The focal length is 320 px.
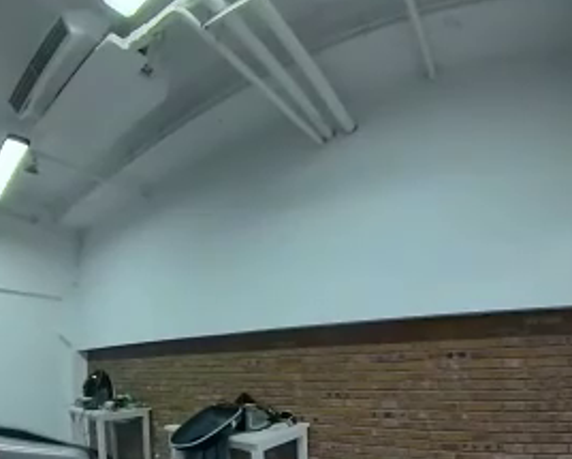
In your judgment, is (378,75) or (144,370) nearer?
(378,75)

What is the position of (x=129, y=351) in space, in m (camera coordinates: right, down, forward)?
(-1.787, 1.240, 3.246)

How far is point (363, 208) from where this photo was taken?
2.107m

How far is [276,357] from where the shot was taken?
7.178ft

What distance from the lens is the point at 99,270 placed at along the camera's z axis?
3.860 metres

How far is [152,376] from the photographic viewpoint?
2887 millimetres

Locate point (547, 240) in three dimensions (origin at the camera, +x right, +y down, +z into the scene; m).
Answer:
(1.358, -0.048, 1.452)

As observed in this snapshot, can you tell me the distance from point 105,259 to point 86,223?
0.797m

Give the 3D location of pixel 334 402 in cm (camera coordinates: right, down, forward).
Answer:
(30.8, 108.7, 183.2)

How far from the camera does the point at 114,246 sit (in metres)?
3.774

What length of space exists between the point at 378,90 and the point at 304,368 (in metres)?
2.067

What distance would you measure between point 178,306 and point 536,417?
2813mm

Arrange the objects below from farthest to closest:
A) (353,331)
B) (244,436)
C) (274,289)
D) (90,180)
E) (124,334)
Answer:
(90,180) > (124,334) > (274,289) > (353,331) > (244,436)

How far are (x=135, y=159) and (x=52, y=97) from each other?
970 millimetres

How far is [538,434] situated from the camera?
115.4 cm

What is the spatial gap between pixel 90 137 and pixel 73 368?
9.596 ft

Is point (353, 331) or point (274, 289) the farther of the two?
point (274, 289)

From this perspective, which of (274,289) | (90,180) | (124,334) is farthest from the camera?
(90,180)

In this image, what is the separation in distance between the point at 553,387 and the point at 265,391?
1879 mm

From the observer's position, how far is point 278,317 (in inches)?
85.23

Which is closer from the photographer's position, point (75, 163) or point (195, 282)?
point (195, 282)

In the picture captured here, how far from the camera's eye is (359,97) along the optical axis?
246.4cm

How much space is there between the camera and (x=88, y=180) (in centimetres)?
357.2
